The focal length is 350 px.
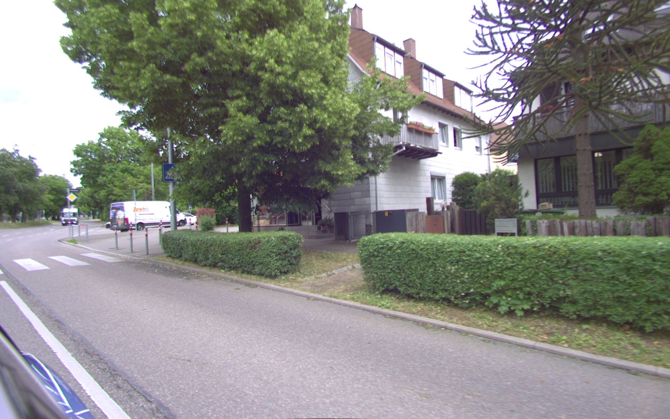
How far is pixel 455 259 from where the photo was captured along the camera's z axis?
15.6ft

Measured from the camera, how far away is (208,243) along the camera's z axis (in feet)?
28.7

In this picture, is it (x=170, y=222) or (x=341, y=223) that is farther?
(x=170, y=222)

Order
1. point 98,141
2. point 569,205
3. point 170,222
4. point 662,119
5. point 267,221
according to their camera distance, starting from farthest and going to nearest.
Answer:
point 98,141, point 170,222, point 267,221, point 569,205, point 662,119

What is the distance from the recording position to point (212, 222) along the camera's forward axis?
77.6 feet

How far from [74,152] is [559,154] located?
61.9 m

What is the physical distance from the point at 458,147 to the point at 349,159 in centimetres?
1561

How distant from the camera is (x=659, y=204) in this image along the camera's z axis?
8.33 metres

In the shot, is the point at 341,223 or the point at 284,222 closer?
the point at 341,223

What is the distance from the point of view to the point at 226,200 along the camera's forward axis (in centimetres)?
1033

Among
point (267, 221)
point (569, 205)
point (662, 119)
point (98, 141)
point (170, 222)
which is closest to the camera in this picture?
point (662, 119)

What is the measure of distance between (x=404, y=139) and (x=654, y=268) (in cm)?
1182

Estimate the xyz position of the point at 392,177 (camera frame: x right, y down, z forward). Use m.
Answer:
(2.85, -1.37, 15.85)

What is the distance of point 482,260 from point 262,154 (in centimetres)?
541

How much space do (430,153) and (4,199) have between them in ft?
210

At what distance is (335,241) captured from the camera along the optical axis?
14.2 metres

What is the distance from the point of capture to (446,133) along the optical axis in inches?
802

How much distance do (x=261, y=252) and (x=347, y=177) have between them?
292 centimetres

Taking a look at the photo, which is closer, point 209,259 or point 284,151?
point 284,151

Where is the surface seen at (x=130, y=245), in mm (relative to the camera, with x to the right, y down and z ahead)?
(-9566, 1729, 16702)

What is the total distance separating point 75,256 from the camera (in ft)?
43.8

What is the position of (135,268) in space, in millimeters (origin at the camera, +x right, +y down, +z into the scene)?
(-5544, 1669, 9943)

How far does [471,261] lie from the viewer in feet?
15.2
